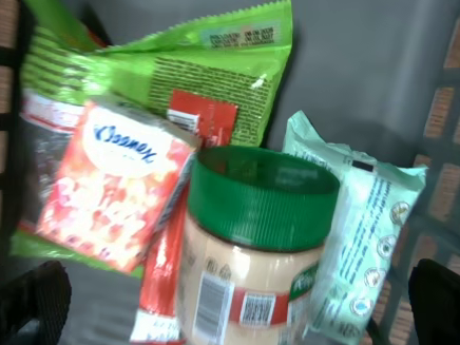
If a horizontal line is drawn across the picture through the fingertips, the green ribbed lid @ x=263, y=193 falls above it.
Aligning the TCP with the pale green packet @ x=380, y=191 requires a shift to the right.
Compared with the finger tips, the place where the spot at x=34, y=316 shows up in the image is lower.
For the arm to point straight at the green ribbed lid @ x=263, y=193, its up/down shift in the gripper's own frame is 5 mm up.
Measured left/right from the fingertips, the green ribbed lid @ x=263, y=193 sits 9 mm right.
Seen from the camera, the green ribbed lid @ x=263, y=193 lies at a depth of 126 mm.
